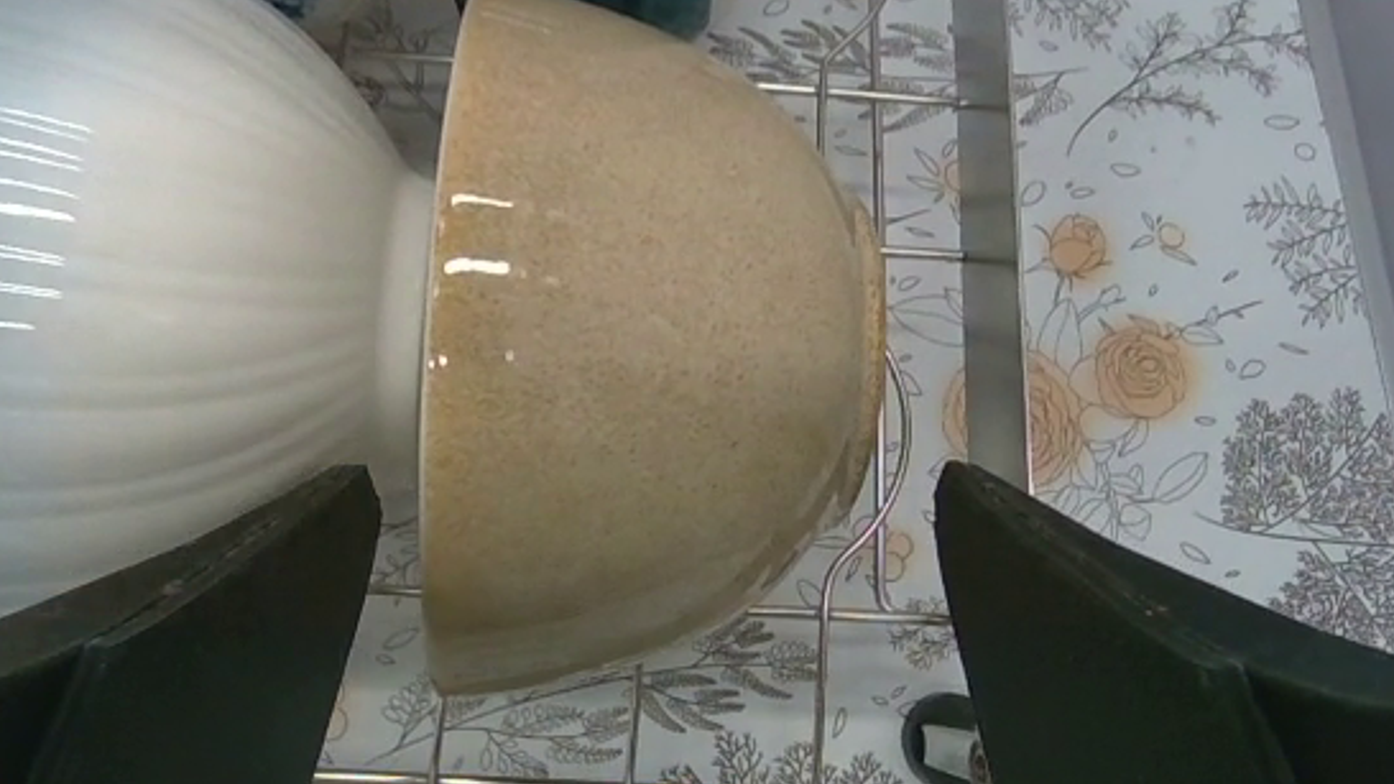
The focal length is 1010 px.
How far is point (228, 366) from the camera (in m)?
0.126
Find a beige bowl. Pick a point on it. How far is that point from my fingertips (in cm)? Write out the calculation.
Where the fingertips would meet: pixel (652, 490), depth ≈ 14.9 cm
Beige bowl: pixel (652, 381), depth ≈ 12.3 cm
Forward = object depth - fingertip depth = 12.3 - 14.9 = -2.6 cm
Right of the fingertips ≈ 0.0 cm
Down from the fingertips ≈ -1.7 cm
Total distance = √(forward² + right² + down²) = √((-2.6)² + 0.0² + (-1.7)²) = 3.1 cm
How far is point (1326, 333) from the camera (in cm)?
28.7
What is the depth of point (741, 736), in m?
0.245
